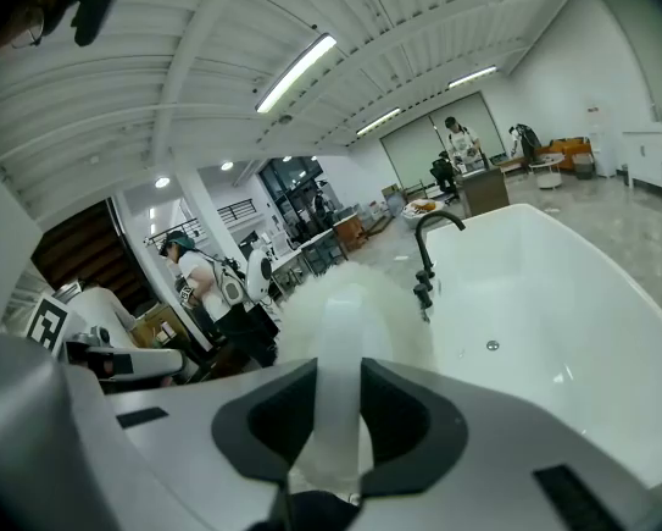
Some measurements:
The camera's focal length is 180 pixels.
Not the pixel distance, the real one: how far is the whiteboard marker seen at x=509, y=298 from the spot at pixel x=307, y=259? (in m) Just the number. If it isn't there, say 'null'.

null

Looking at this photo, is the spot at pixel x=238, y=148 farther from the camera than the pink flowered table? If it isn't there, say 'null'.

null

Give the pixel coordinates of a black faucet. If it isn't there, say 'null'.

x=426, y=261

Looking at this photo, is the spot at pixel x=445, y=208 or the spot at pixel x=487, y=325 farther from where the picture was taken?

spot at pixel x=445, y=208

